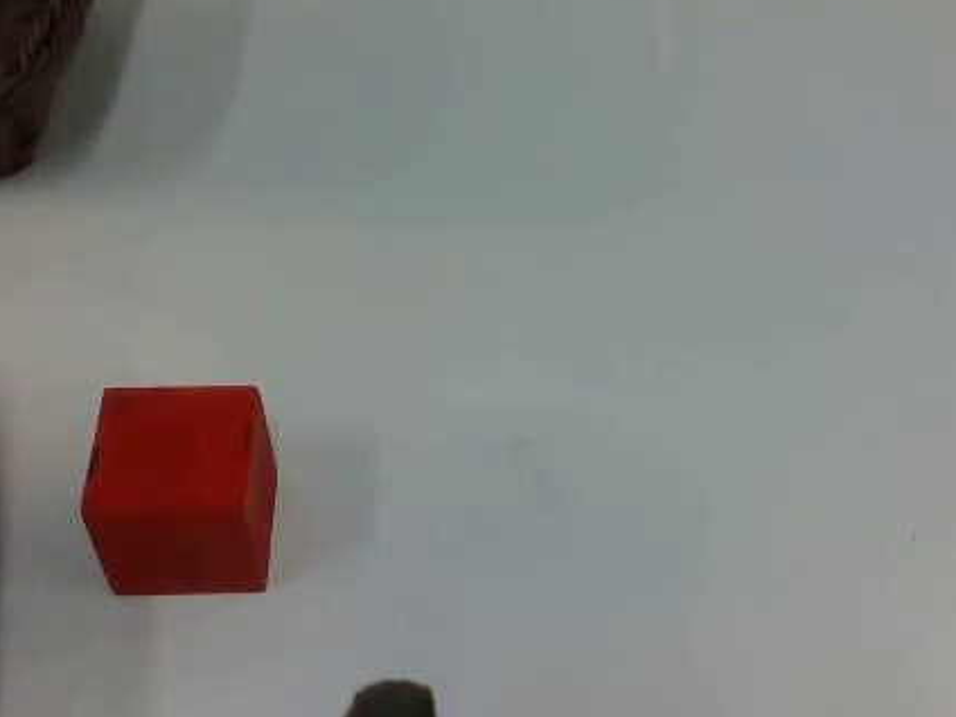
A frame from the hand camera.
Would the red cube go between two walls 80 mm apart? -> Yes.
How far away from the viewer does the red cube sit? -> 402 mm.
